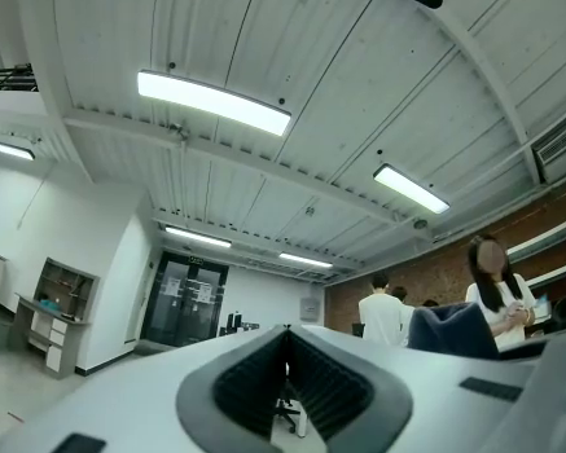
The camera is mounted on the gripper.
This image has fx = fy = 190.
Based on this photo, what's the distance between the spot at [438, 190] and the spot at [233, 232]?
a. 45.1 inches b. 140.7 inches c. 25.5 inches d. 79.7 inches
b
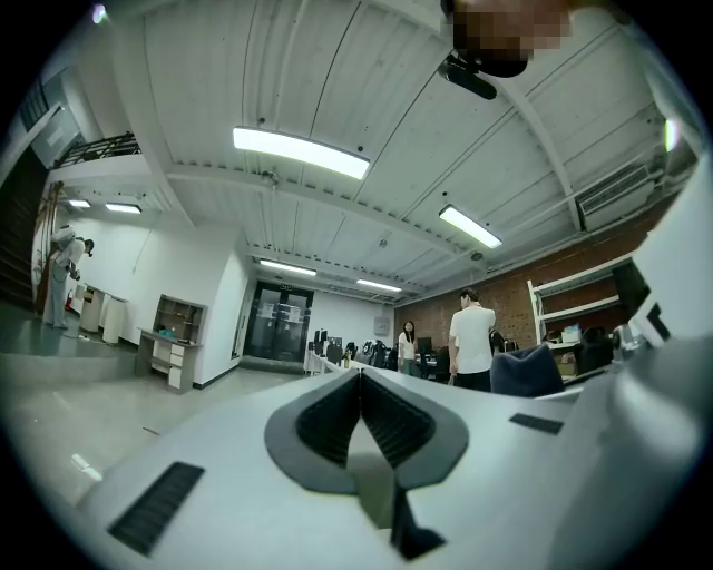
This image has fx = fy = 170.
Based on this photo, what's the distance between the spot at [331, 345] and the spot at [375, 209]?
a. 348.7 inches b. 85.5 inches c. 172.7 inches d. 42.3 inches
b
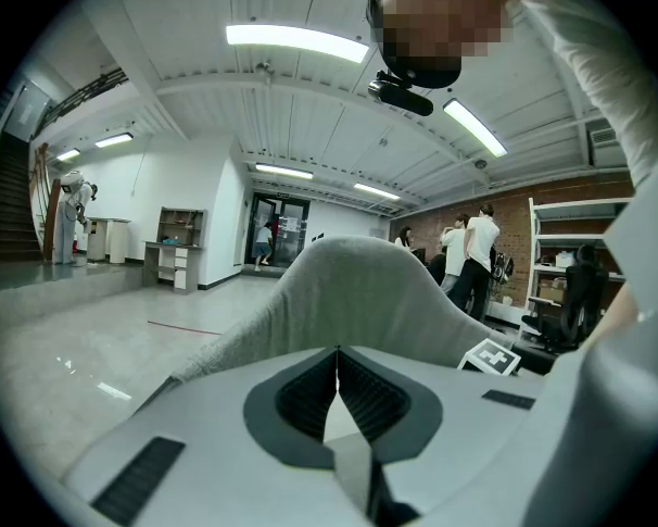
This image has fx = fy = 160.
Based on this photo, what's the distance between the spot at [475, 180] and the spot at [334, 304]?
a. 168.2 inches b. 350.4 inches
a
